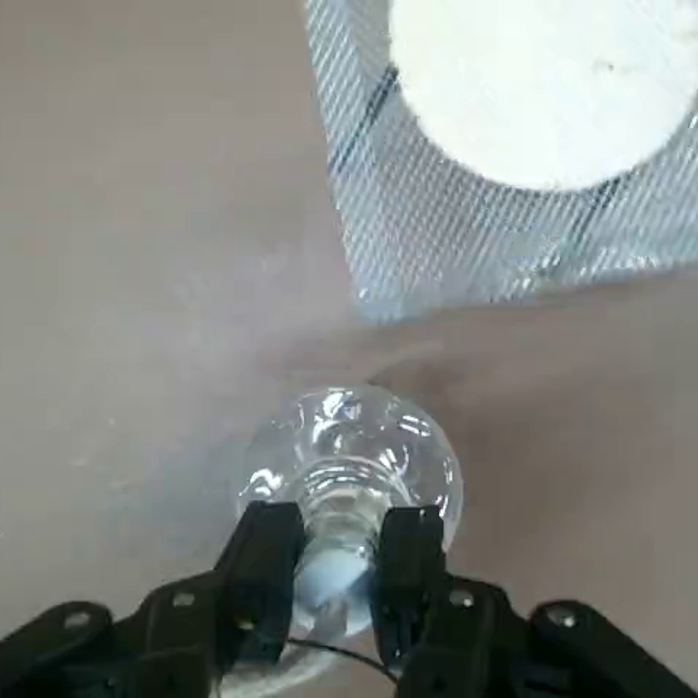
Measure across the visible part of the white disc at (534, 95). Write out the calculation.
Physical span ≈ 7.7 cm
Endpoints: (402, 95), (695, 95)
Apparent span = 695 - 402 = 293 px
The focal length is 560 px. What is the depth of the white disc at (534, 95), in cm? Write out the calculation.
Distance = focal length * physical span / apparent span = 560 * 7.7 / 293 = 14.7 cm
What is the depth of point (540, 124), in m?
0.146
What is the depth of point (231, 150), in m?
0.274
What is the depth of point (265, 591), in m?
0.108
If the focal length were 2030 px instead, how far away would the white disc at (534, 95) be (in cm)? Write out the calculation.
Distance = focal length * physical span / apparent span = 2030 * 7.7 / 293 = 53.3 cm
